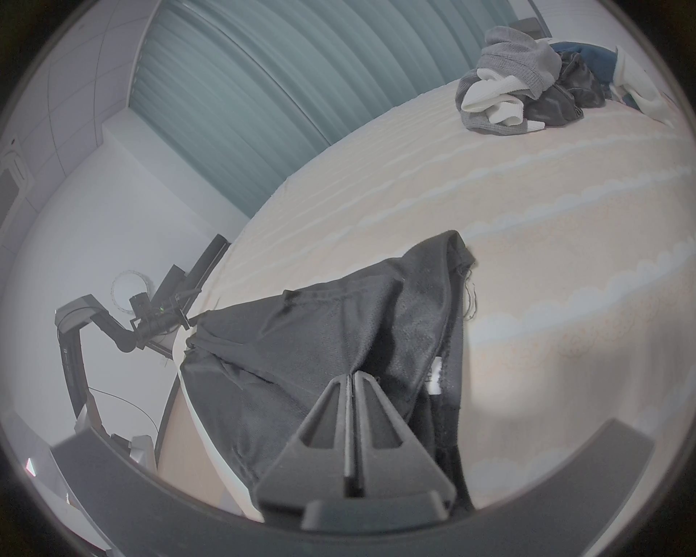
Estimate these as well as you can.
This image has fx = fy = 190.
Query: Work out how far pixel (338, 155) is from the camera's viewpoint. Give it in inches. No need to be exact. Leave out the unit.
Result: 25
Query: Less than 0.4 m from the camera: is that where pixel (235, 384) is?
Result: Yes
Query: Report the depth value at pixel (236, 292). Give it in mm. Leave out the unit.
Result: 408
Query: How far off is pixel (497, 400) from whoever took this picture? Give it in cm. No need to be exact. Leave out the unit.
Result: 7
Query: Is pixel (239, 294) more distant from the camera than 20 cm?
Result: Yes
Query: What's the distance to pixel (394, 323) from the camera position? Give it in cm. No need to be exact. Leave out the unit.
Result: 11
